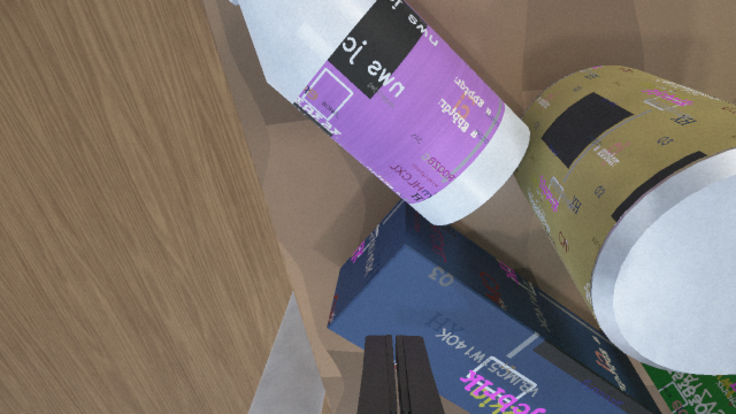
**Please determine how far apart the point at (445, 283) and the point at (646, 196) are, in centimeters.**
Roughly 9.7 cm.

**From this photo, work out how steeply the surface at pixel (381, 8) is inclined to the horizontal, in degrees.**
Roughly 51 degrees.

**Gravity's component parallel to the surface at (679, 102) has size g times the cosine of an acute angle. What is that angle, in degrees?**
Roughly 0 degrees.

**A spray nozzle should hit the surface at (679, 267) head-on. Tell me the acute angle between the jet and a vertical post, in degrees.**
Roughly 0 degrees.

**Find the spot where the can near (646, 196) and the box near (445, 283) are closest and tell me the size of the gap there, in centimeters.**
Roughly 3.8 cm.

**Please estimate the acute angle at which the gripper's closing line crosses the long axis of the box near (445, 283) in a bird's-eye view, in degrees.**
Roughly 35 degrees.

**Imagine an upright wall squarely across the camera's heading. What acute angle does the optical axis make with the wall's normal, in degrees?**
Roughly 63 degrees.

